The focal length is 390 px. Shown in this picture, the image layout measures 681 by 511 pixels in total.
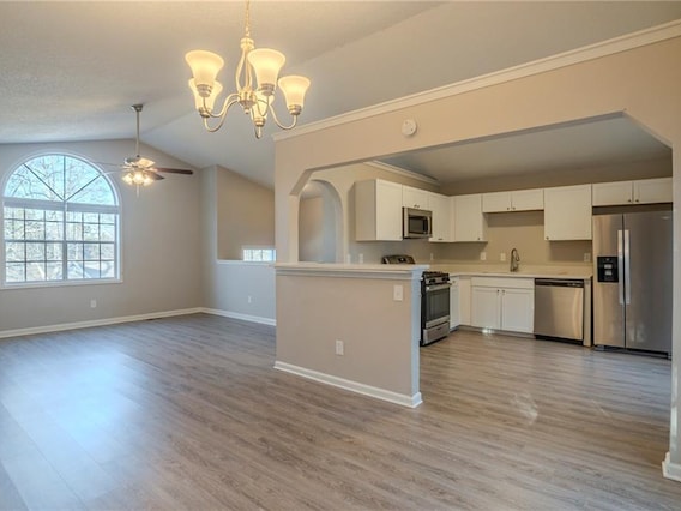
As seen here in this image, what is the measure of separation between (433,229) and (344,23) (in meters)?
3.66

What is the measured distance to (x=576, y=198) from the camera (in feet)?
17.7

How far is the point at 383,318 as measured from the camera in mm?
3366

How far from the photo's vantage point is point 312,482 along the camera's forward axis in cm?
214

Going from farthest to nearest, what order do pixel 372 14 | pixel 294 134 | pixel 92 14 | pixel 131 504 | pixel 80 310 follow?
pixel 80 310, pixel 294 134, pixel 372 14, pixel 92 14, pixel 131 504

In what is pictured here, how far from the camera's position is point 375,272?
3.38 metres

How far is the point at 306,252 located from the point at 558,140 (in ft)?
17.3

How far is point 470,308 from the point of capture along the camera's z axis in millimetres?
6005

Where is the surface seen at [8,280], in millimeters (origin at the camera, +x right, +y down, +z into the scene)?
(-4881, 361, 5832)

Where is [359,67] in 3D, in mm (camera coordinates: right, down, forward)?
(183, -1829, 3824)

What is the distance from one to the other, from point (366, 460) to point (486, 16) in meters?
3.19

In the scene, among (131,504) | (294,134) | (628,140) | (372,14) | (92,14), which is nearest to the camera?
(131,504)

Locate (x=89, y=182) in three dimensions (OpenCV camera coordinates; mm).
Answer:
(-4197, -1214, 6607)

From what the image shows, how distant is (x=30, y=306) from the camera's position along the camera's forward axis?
596cm

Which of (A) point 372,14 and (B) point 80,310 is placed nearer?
(A) point 372,14

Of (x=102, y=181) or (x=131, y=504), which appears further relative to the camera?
(x=102, y=181)

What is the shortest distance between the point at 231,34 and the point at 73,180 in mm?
5030

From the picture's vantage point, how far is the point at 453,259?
6895mm

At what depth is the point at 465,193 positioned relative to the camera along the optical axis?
6749mm

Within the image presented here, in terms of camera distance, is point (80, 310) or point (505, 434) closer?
point (505, 434)

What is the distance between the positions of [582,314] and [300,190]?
13.0 feet

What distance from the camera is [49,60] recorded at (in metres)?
2.91

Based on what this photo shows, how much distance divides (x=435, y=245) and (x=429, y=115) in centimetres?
418
